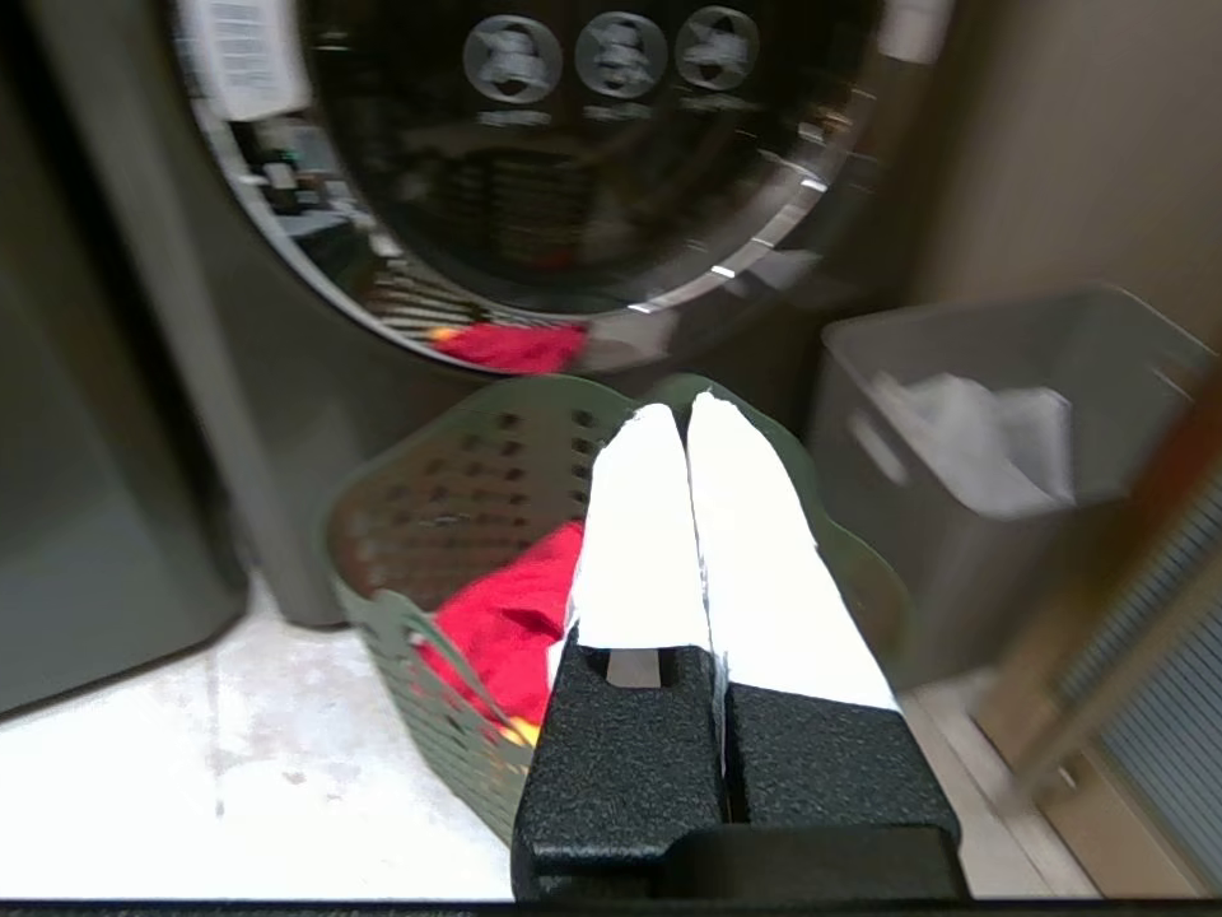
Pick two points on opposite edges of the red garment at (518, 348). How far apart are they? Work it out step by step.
Real size ≈ 11.9 cm
Edges: (434, 346), (579, 350)
Size in the image = √((579 - 434)² + (350 - 346)²) = 145 px
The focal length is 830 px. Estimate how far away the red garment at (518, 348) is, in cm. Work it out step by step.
Depth = focal length · real size / size in the image = 830 · 11.9 / 145 = 68.1 cm
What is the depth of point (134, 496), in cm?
67.1
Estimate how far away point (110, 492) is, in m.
0.657
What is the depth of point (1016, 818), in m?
0.767
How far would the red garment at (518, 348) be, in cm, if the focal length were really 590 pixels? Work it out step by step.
Depth = focal length · real size / size in the image = 590 · 11.9 / 145 = 48.4 cm
